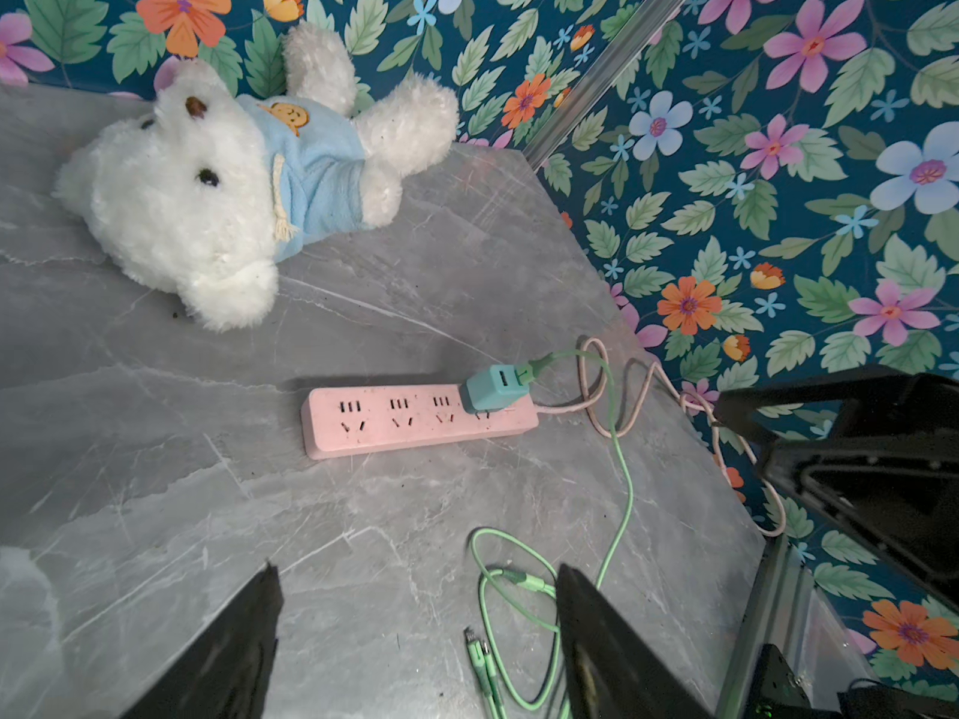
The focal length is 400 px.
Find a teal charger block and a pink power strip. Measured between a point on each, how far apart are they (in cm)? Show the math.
Teal charger block: pixel (495, 387), depth ≈ 32.3 cm
Pink power strip: pixel (355, 420), depth ≈ 29.5 cm
Gap across the image ≈ 10.9 cm
Depth gap = 32.3 - 29.5 = 2.8 cm
Straight-line distance = sqrt(gap across the image^2 + depth gap^2) = sqrt(10.9^2 + 2.8^2) = 11.3 cm
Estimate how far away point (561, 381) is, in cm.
50.0
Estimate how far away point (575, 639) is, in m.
0.084
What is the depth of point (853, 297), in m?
0.520
